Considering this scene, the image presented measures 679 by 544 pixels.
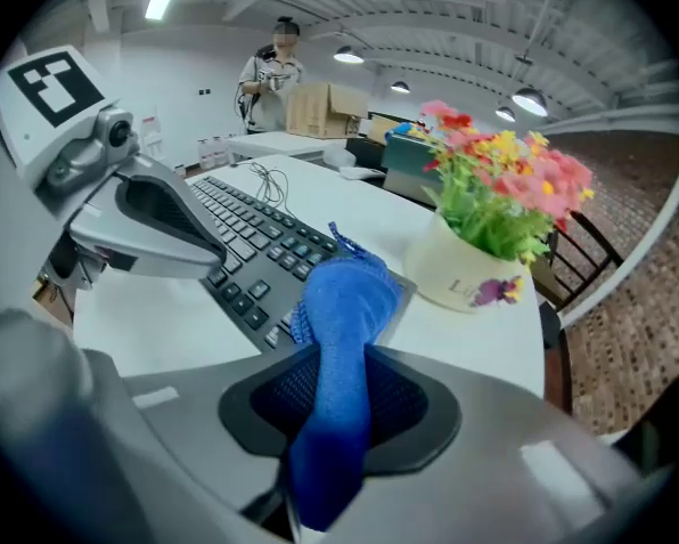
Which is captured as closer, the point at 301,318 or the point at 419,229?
the point at 301,318

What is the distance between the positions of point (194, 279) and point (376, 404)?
0.687 feet

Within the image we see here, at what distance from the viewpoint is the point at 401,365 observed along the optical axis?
0.246 feet

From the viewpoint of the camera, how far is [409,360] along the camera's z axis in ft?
0.259

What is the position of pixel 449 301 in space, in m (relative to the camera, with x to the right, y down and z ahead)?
(0.118, 0.033, 0.166)

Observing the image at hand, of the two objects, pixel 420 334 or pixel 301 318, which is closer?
pixel 301 318

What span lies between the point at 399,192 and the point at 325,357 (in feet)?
1.301

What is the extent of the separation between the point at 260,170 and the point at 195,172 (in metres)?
3.317

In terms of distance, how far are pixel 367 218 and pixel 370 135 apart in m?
0.460

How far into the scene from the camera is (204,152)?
2.197 m

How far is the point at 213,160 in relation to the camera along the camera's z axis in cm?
241.2

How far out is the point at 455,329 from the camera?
159 mm

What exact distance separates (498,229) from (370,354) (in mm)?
141

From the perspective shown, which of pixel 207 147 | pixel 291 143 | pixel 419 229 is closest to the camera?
pixel 419 229

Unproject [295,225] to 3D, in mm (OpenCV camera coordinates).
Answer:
(-53, -56, 199)

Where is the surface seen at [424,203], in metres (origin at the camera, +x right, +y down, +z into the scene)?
(0.204, -0.164, 0.369)

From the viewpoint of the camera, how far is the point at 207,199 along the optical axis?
22.8 cm

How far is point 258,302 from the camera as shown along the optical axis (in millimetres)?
138

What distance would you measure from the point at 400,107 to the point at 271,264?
4.814 meters

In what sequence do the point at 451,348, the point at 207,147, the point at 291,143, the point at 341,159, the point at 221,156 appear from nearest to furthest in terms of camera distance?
the point at 451,348 < the point at 341,159 < the point at 291,143 < the point at 207,147 < the point at 221,156

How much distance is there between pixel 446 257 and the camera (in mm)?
151

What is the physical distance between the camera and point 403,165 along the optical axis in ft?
1.054
